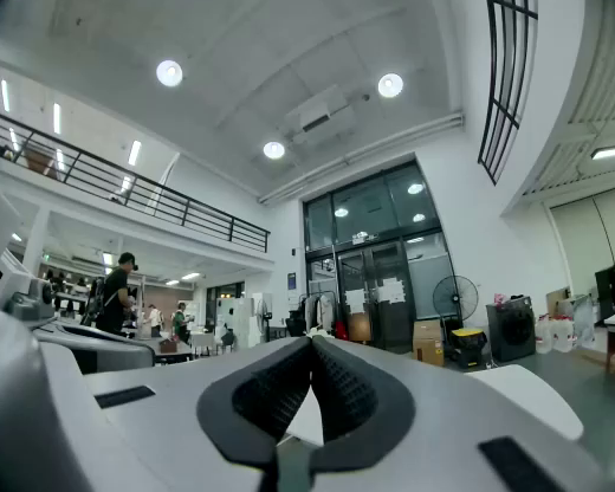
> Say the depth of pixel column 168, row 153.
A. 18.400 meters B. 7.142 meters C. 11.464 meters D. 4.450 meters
D
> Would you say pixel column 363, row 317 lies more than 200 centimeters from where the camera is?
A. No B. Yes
B
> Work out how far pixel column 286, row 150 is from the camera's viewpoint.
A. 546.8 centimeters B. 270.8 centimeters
A
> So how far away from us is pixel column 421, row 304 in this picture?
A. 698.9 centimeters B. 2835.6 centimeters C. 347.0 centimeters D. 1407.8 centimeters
C
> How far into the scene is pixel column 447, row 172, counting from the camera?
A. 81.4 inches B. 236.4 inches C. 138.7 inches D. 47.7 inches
C
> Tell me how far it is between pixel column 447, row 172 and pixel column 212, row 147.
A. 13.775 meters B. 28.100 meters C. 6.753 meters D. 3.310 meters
C
